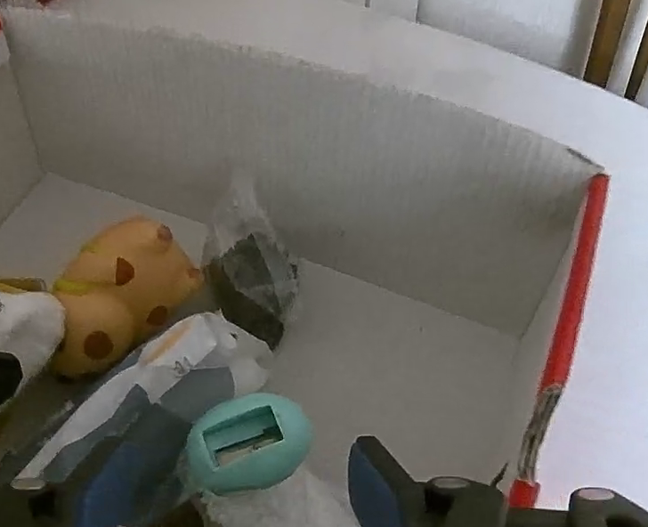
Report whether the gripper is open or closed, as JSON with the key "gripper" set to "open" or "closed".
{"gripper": "open"}
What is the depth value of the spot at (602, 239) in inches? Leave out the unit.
13.5
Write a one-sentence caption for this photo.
A robot gripper reaches over an open cardboard box with assorted small items inside.
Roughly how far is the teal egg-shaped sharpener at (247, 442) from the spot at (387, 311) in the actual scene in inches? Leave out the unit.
4.8
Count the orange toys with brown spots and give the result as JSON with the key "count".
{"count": 1}
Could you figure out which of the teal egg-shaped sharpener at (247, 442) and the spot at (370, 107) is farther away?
spot at (370, 107)
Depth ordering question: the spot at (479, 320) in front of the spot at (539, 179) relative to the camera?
No.
